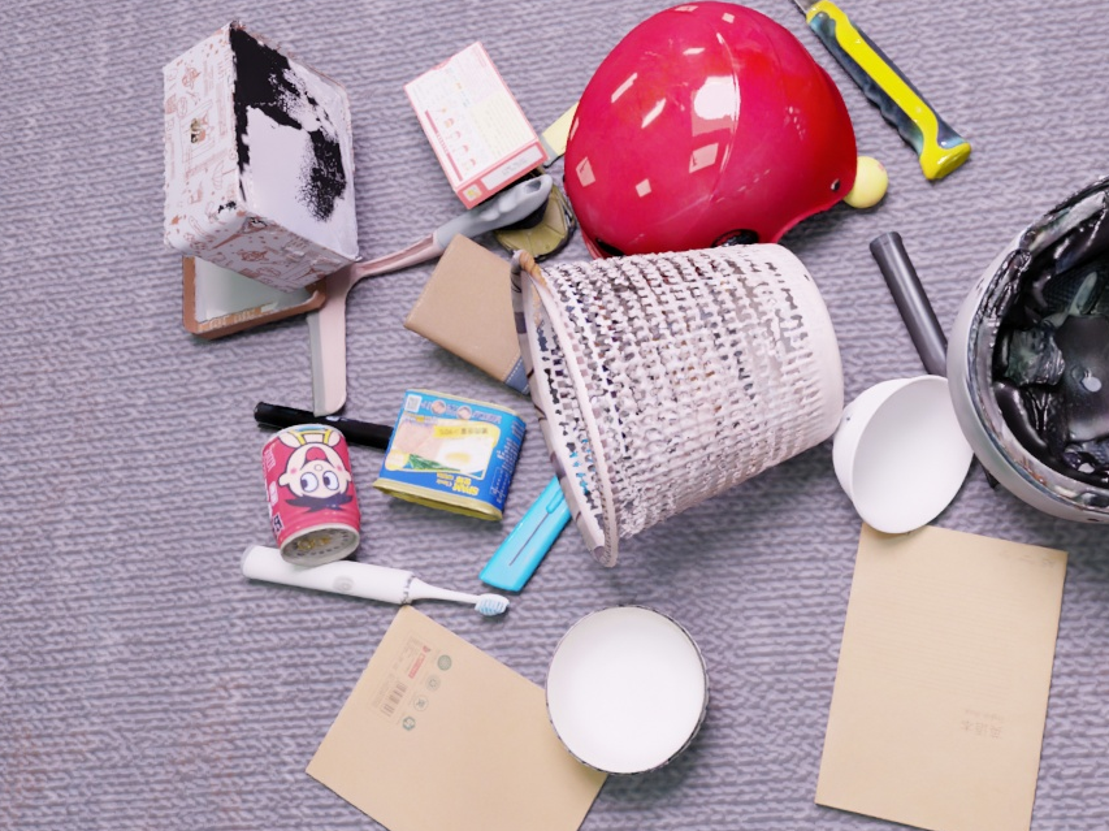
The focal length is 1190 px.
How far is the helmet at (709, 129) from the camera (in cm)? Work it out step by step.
Opposite edges: (565, 149), (858, 149)
Real size across the view: about 22.6 cm
Size in pixels = 858 - 565 = 293 px
Depth = focal length * real size / size in pixels = 1190 * 22.6 / 293 = 91.8 cm
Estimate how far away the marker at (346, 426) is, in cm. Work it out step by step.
Opposite edges: (254, 413), (390, 439)
Real size across the view: about 11.4 cm
Size in pixels = sqrt((390 - 254)^2 + (439 - 413)^2) = 138 px
Depth = focal length * real size / size in pixels = 1190 * 11.4 / 138 = 98.3 cm
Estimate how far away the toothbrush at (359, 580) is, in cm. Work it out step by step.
Opposite edges: (242, 560), (509, 606)
Real size across the view: about 21.3 cm
Size in pixels = sqrt((509 - 242)^2 + (606 - 560)^2) = 271 px
Depth = focal length * real size / size in pixels = 1190 * 21.3 / 271 = 93.5 cm
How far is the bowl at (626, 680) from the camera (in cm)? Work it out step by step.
Opposite edges: (626, 606), (626, 774)
Real size across the view: about 12.2 cm
Size in pixels = 774 - 606 = 168 px
Depth = focal length * real size / size in pixels = 1190 * 12.2 / 168 = 86.4 cm
